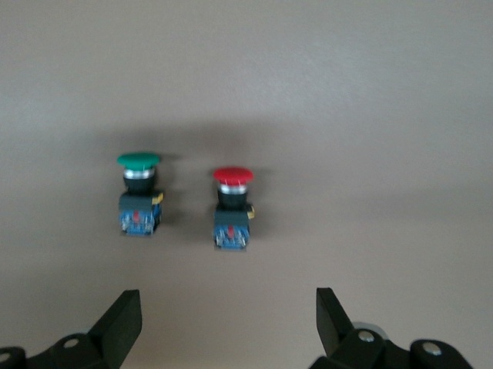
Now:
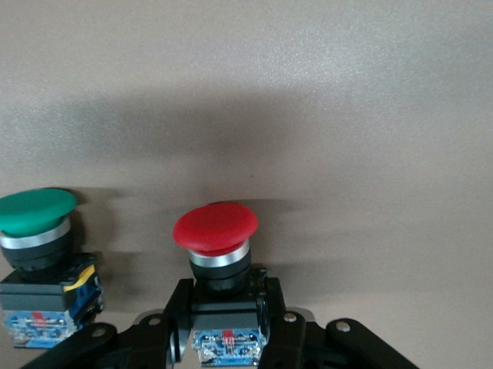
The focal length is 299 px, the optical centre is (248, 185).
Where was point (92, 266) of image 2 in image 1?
[162, 194]
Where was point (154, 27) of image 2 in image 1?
[208, 79]
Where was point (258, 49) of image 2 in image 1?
[256, 93]
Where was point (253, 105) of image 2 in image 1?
[252, 118]
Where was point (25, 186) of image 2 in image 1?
[129, 151]
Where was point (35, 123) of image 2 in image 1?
[142, 119]
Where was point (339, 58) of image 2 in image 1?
[293, 100]
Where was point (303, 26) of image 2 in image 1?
[277, 84]
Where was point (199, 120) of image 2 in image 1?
[225, 123]
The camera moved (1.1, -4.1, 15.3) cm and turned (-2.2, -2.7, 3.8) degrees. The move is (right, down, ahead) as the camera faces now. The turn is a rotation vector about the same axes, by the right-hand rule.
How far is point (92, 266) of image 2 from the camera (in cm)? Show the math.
Match in image 1: (162, 194)
Lens distortion: small
Corrected for the turn = (162, 194) rotated by (2.2, 2.7, -3.8) degrees = (178, 188)
Disparity in x = 178 - 92 = 86 px
Pixels from centre = 178 - 248 = -70 px
Depth = (focal length × move right - pixels from centre × move ahead) / disparity = (299 × 1.1 - (-70) × 15.3) / 86 = (328.9 - (-1071)) / 86 = 1399.9 / 86 = 16.3 cm
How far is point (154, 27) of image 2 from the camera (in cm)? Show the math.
Match in image 1: (208, 79)
Lens distortion: small
Corrected for the turn = (208, 79) rotated by (2.2, 2.7, -3.8) degrees = (214, 69)
Disparity in x = 214 - 154 = 60 px
Pixels from centre = 214 - 248 = -34 px
Depth = (focal length × move right - pixels from centre × move ahead) / disparity = (299 × 1.1 - (-34) × 15.3) / 60 = (328.9 - (-520.2)) / 60 = 849.1 / 60 = 14.2 cm
